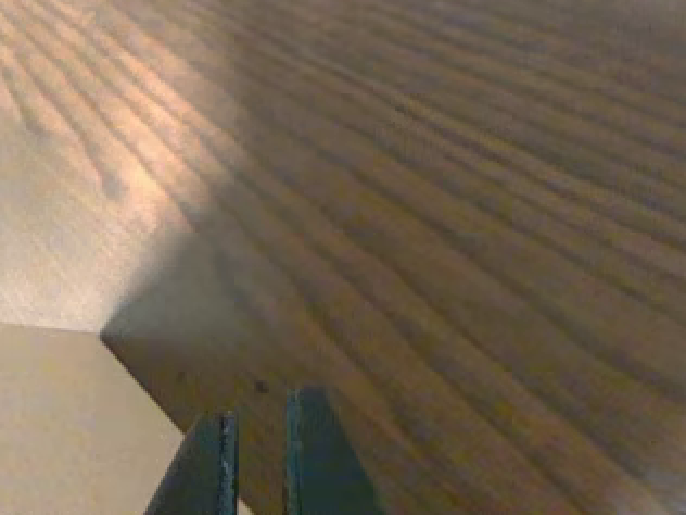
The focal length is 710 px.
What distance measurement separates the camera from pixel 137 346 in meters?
0.277

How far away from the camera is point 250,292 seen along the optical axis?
9.89 inches

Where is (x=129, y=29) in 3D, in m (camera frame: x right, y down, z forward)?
(-0.101, -0.108, 0.315)

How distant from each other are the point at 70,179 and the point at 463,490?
8.79 inches

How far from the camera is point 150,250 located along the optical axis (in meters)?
0.282

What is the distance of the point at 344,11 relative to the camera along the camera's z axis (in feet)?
0.812

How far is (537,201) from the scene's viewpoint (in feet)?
0.666

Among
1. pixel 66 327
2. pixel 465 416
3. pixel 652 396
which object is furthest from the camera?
pixel 66 327

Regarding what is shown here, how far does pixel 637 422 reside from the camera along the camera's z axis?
183mm

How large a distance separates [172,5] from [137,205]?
0.092 m

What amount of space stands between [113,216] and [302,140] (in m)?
0.102

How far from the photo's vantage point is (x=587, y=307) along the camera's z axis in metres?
0.192

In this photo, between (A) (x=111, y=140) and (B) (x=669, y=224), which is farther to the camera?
(A) (x=111, y=140)

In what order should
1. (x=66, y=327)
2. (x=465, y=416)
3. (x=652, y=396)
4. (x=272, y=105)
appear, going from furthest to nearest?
(x=66, y=327) → (x=272, y=105) → (x=465, y=416) → (x=652, y=396)

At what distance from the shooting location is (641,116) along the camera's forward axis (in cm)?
19.2

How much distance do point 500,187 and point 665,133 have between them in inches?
1.68

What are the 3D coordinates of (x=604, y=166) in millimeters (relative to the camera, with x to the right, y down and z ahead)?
(67, -24, 195)

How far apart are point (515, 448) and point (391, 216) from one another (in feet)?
0.246

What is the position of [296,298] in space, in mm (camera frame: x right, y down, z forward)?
(-17, 14, 241)

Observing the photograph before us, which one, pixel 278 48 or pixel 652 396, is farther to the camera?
pixel 278 48

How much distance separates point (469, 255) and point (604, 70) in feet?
0.200

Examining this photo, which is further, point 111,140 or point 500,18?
point 111,140

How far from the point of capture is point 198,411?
255mm
